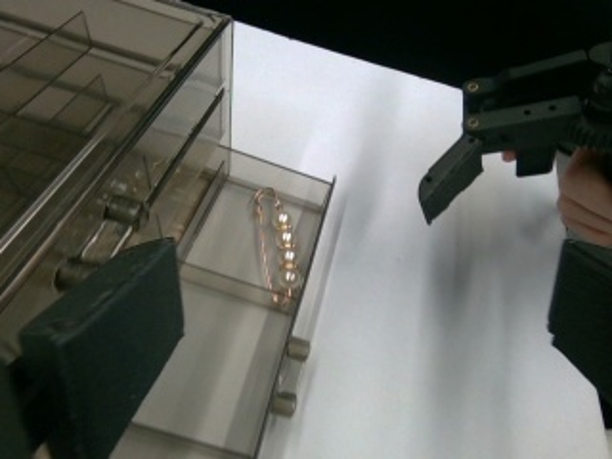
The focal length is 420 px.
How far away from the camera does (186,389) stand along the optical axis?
189 millimetres

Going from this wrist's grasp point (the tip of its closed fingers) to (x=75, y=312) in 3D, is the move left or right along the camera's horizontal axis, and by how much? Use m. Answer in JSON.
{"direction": "left", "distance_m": 0.050}

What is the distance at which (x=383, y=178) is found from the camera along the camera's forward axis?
288mm

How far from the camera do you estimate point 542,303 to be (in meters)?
0.25

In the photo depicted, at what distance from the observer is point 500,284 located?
0.25m

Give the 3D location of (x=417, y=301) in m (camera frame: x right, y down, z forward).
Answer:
(0.065, 0.041, 0.236)

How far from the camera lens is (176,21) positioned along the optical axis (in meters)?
0.18

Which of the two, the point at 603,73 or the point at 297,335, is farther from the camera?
the point at 297,335

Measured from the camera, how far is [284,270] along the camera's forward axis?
0.755 feet

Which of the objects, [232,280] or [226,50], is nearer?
[226,50]

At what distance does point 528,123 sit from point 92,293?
0.18m

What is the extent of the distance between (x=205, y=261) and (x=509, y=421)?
0.18m

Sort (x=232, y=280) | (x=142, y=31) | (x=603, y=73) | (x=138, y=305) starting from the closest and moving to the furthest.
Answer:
(x=138, y=305) < (x=603, y=73) < (x=142, y=31) < (x=232, y=280)

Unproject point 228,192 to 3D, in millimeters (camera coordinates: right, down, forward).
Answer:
(-46, -22, 252)

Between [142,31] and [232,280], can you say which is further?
[232,280]

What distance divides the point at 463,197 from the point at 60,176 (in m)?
0.25

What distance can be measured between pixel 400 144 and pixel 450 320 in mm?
141

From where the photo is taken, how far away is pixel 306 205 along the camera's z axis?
0.843ft

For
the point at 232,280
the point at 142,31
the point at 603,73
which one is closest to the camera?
the point at 603,73

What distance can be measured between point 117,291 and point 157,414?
5.37 inches

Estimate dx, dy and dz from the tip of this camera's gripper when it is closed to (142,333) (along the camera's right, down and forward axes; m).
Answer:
(-0.045, 0.011, -0.037)

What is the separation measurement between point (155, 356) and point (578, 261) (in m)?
0.08

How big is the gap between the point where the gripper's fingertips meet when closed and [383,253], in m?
0.14

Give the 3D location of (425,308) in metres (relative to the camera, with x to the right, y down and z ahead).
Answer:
(0.069, 0.045, 0.234)

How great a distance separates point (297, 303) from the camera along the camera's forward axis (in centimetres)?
21.2

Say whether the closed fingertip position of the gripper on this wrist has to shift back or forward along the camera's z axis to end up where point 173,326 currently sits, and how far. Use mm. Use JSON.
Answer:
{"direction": "back", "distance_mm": 27}

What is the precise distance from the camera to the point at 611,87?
0.525ft
